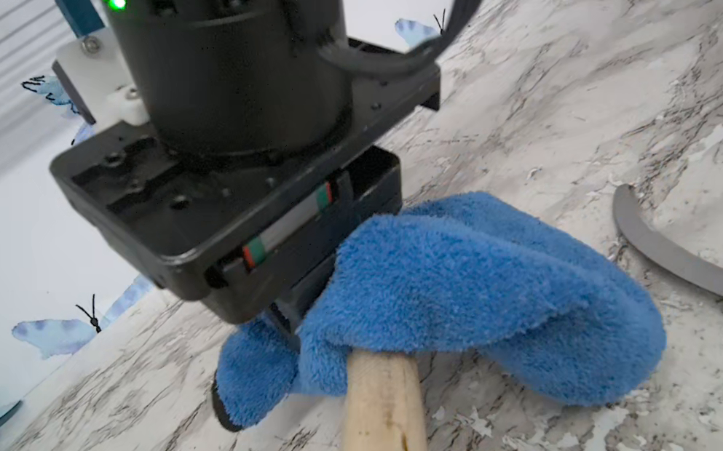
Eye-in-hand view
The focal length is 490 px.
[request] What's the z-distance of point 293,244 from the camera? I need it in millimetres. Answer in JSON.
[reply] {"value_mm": 135}
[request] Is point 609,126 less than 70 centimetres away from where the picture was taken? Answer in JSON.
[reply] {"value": true}
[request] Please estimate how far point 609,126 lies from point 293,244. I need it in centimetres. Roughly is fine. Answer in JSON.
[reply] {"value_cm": 28}
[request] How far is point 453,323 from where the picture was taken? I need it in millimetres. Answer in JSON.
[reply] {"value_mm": 143}
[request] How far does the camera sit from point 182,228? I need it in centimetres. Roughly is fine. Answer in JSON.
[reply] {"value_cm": 12}
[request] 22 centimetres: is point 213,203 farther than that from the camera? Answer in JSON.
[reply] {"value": false}
